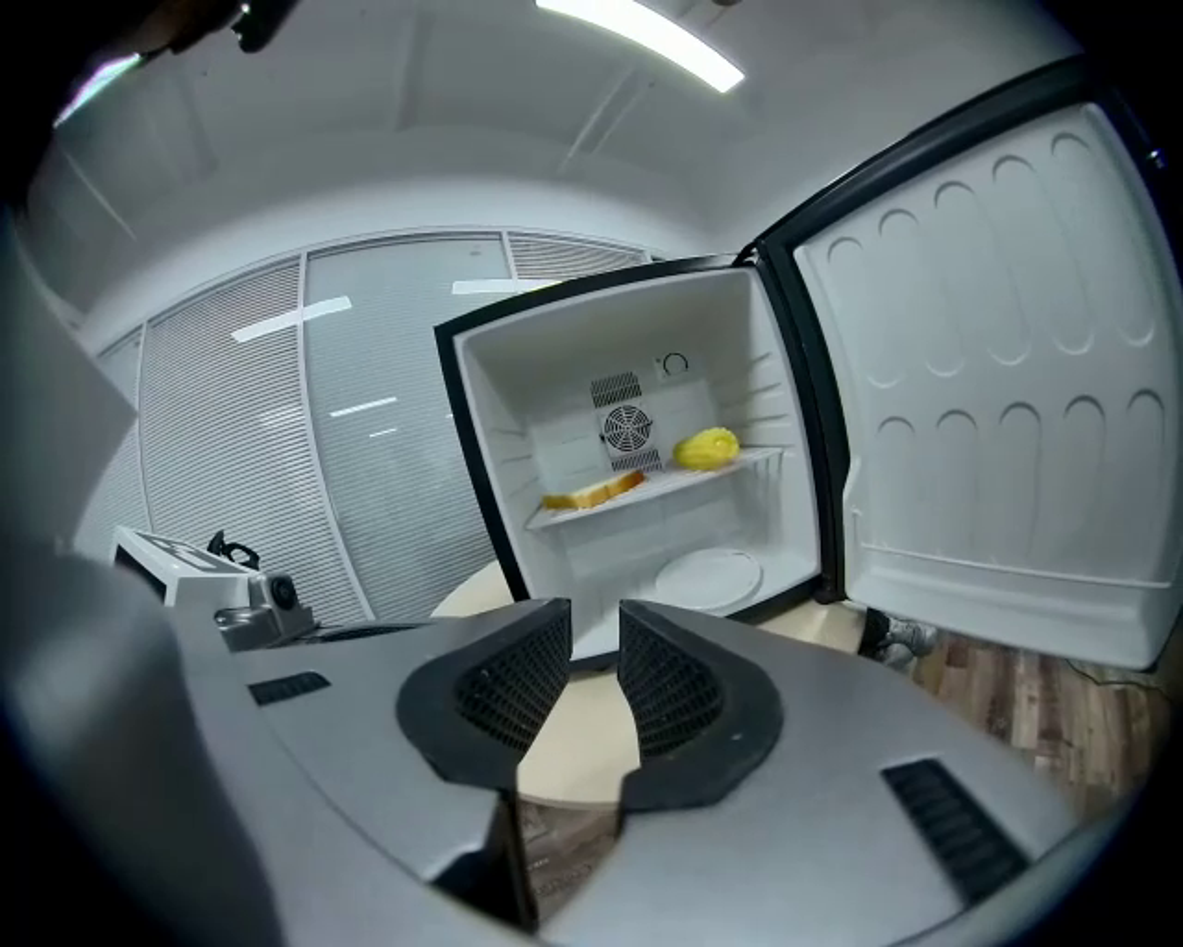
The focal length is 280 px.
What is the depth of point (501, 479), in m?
0.31
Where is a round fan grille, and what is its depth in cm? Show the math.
Pixel: (625, 430)
Opposite edges: (611, 412), (644, 445)
Apparent span = sqrt((644 - 611)^2 + (445 - 412)^2) = 47 px
True span: about 8.2 cm
Distance = focal length * true span / apparent span = 280 * 8.2 / 47 = 48.9 cm
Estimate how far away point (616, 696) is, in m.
0.29
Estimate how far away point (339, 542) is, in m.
0.91
